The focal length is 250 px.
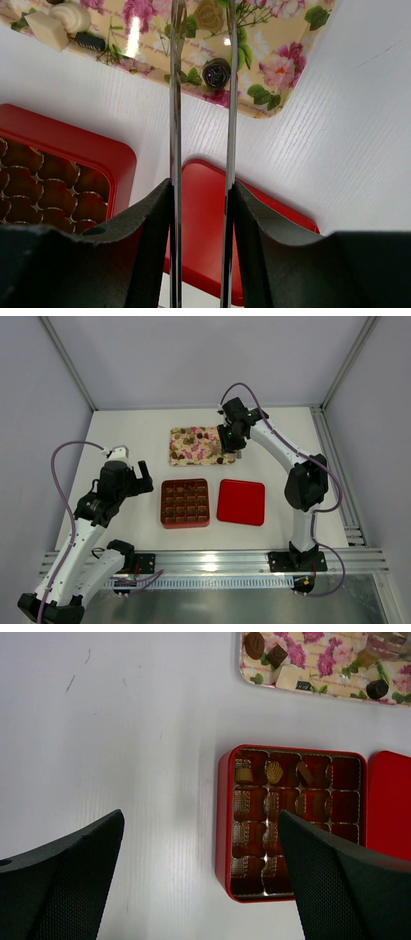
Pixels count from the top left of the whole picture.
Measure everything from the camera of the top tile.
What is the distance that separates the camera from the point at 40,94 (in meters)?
0.28

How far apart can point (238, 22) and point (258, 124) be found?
0.321 ft

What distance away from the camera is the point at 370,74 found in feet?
0.73

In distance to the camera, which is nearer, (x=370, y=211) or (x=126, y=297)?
(x=126, y=297)

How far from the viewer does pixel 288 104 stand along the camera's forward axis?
0.24 metres

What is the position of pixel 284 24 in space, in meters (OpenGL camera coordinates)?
(0.067, 0.111, -0.215)

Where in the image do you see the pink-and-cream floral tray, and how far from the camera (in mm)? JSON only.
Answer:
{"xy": [285, 38], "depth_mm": 220}

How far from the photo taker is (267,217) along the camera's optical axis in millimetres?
90

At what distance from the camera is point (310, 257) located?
0.04 m

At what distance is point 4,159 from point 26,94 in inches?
3.04

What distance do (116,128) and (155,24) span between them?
0.12 metres

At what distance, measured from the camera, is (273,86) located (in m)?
0.24

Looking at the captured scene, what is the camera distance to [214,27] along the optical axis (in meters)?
0.22

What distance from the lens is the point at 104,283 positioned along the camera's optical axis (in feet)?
0.18

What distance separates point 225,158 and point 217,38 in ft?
0.40

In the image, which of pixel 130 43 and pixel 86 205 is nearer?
pixel 130 43

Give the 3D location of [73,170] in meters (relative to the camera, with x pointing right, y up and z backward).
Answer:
(-0.146, -0.018, -0.275)
